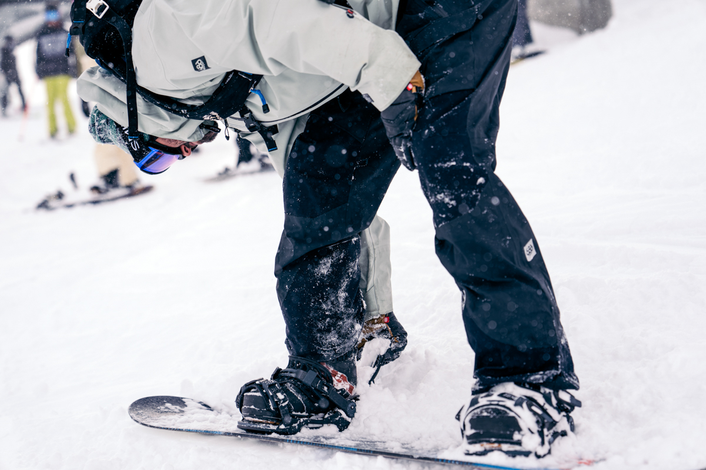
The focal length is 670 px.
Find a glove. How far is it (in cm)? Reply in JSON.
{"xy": [403, 120], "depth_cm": 150.8}
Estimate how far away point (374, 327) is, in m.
2.083
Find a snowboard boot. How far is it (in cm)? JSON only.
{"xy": [516, 420], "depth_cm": 144.6}
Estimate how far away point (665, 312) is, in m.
1.918
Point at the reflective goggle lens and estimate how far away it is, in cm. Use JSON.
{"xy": [156, 161], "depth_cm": 188.6}
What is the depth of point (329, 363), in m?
1.876
